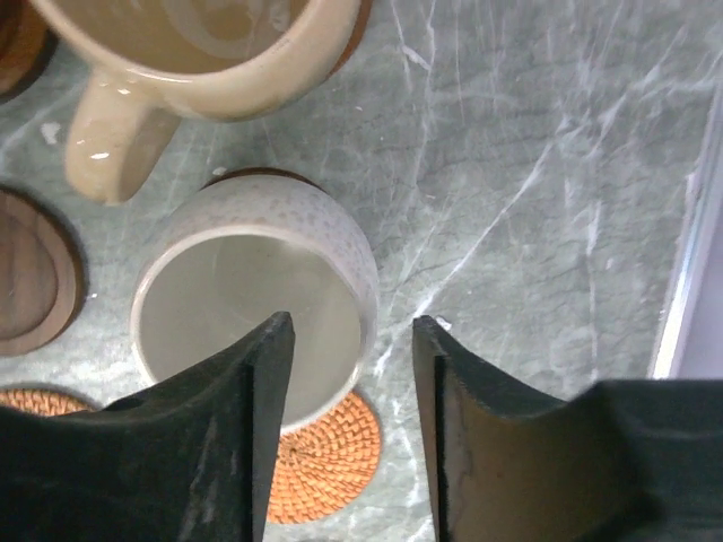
[request] If a cord tied at the lens exactly reached the cream speckled ceramic mug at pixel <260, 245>, would it be too short for the tan-brown cup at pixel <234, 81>?
[reply] no
[request] Which side, right or left, should the arm veer to deliberately nudge the dark round wooden coaster at pixel <41, 273>?
[reply] left
[request] If the robot turned its wrist camera as little as possible so that the dark round wooden coaster at pixel <41, 273> ended up dead centre, would it turn left or right?
[reply] left
[request] To get the cream speckled ceramic mug farther from the gripper, should someone slide it left or right in the camera image?
[reply] left
[request] A laser rangefinder at the camera fires one pulse that strikes both the tan-brown cup and the cream speckled ceramic mug. Does the reflection off the tan-brown cup come back earlier?
[reply] yes
[request] If a printer prints this photo starting from its top edge, which of the tan-brown cup or the cream speckled ceramic mug gets printed first?
[reply] the tan-brown cup
